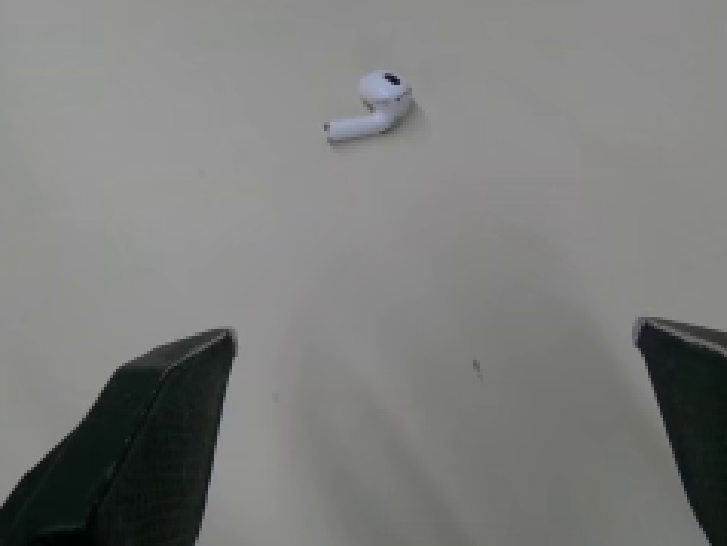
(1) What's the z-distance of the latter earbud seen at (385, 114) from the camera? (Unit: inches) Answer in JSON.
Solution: {"result_in": 7.4}
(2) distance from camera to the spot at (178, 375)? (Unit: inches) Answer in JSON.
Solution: {"result_in": 3.1}
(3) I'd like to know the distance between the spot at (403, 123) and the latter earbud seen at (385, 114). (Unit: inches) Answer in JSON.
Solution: {"result_in": 0.3}
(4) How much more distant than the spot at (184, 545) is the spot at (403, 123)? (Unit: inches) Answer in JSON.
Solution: {"result_in": 4.5}
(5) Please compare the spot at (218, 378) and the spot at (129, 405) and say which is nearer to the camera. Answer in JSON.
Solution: {"result": "spot at (129, 405)"}
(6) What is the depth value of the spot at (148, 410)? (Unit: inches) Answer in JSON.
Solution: {"result_in": 2.7}
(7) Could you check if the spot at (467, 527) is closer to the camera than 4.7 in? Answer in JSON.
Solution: {"result": false}
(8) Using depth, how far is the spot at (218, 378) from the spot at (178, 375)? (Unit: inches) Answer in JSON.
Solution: {"result_in": 0.7}
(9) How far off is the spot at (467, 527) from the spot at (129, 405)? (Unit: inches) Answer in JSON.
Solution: {"result_in": 4.5}
